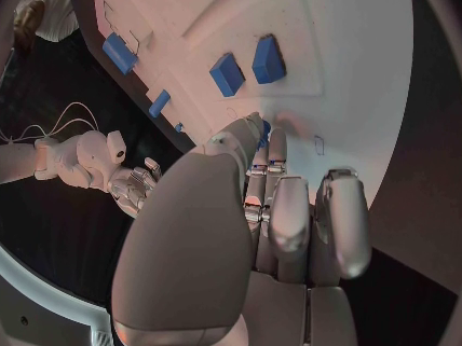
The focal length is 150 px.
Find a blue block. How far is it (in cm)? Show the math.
Pixel: (226, 72)
Edge pixels: (219, 61), (237, 90)
Span in pixels = sqrt((237 - 219)**2 + (90 - 61)**2) = 34 px
Actual span ~ 2.2 cm
Distance from the camera = focal length * actual span / span in pixels = 150 * 2.2 / 34 = 9.7 cm
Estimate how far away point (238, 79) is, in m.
0.100
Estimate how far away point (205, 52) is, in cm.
10.6
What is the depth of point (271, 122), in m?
0.136
